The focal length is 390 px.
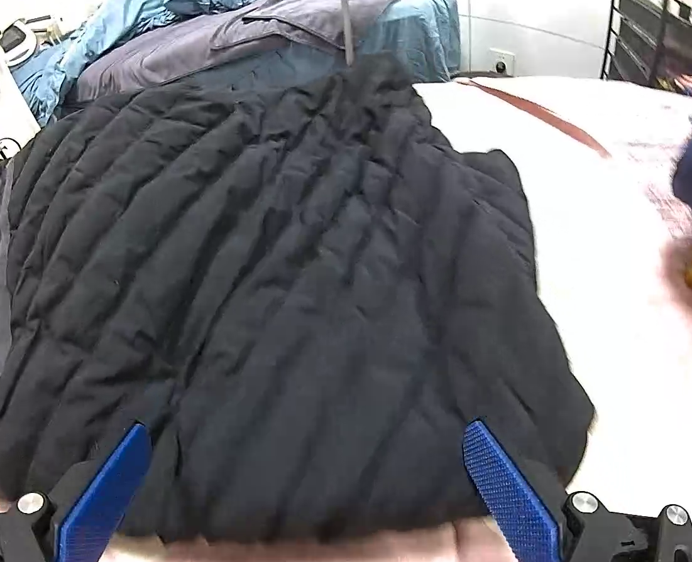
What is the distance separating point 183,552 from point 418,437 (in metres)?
0.110

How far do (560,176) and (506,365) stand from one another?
20.5 cm

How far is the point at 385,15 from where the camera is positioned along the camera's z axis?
2.126 feet

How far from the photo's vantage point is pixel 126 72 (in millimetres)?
912

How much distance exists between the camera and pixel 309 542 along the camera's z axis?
4.99 inches

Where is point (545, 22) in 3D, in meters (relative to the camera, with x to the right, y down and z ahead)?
(0.671, -0.848, 0.932)

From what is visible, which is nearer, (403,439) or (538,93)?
(403,439)

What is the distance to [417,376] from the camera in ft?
0.499

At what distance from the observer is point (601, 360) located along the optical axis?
170mm

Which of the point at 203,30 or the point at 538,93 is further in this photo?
the point at 203,30

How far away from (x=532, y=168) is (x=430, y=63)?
621 mm

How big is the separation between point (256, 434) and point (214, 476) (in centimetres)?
2.3

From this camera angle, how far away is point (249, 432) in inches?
5.31

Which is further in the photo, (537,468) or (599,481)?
(599,481)

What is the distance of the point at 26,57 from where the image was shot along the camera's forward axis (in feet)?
3.806

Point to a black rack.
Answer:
(646, 29)

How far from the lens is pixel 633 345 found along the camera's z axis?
0.567ft

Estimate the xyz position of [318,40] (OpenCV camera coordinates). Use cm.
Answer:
(-4.2, -47.8, 66.3)
